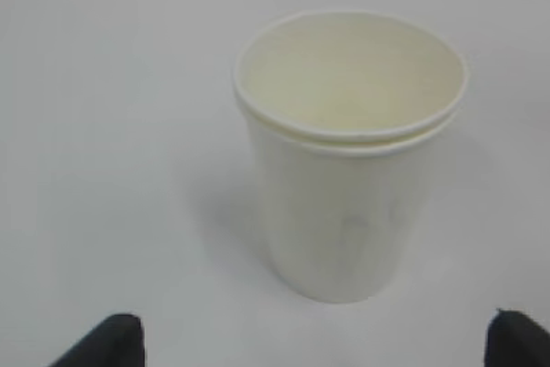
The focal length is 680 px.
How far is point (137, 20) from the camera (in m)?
0.406
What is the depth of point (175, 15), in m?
0.411
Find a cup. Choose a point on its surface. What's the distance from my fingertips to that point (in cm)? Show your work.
Where the fingertips would meet: pixel (314, 364), depth ≈ 12.0 cm
Cup: pixel (349, 94), depth ≈ 23.7 cm
Forward = object depth − fingertip depth = 23.7 − 12.0 = 11.7 cm
Right of the fingertips ≈ 1.4 cm
Down from the fingertips ≈ -6.4 cm
Straight-line distance = √(forward² + right² + down²) = √(11.7² + 1.4² + (-6.4)²) = 13.4 cm
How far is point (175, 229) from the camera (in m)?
0.282
